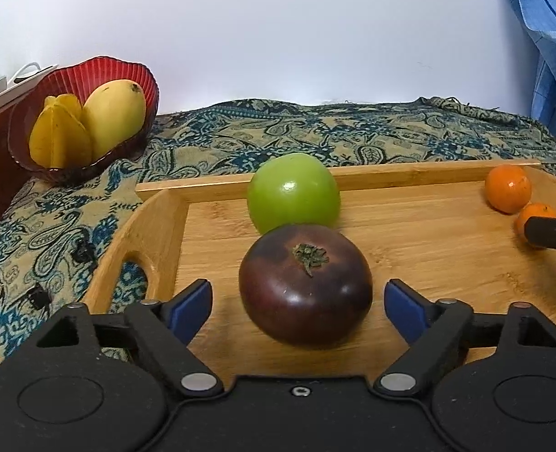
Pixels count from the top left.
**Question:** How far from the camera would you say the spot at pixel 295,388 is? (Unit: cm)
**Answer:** The spot at pixel 295,388 sits about 6.2 centimeters away.

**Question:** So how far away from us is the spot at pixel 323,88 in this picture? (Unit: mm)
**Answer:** Roughly 582 millimeters.

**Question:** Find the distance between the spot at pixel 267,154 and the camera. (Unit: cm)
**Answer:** Roughly 35.1 centimeters from the viewpoint.

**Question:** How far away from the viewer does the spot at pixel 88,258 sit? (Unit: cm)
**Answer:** Roughly 22.8 centimeters.

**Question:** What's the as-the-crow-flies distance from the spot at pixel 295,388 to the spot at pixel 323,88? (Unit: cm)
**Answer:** roughly 59.7 centimeters

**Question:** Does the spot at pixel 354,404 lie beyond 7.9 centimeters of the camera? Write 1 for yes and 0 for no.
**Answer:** 0

